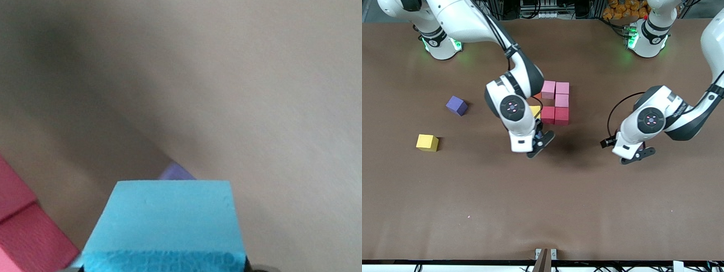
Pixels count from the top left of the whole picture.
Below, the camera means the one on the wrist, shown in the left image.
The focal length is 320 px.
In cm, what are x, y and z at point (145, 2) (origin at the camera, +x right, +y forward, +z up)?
(-2.7, 24.9, 10.4)

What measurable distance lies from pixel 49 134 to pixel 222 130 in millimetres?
146

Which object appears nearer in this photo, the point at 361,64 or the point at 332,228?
the point at 361,64

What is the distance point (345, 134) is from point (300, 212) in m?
0.07

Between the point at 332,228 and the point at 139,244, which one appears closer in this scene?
the point at 139,244

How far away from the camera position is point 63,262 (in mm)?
264

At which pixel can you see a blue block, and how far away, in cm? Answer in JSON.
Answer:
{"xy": [166, 249], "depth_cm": 11.3}

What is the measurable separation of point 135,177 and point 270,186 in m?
0.11

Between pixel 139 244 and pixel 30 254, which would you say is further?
pixel 30 254

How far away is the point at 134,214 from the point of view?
0.14 metres

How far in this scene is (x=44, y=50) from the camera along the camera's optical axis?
0.27 m

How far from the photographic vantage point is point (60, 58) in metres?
0.27

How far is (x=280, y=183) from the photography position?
10.04 inches

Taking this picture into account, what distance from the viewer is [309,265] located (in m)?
0.26

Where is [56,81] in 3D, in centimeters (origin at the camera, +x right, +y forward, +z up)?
(-10.3, 26.8, 4.6)

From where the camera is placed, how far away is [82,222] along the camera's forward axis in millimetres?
284

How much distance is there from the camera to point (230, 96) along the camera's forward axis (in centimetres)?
25.0

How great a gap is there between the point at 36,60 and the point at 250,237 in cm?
23.1
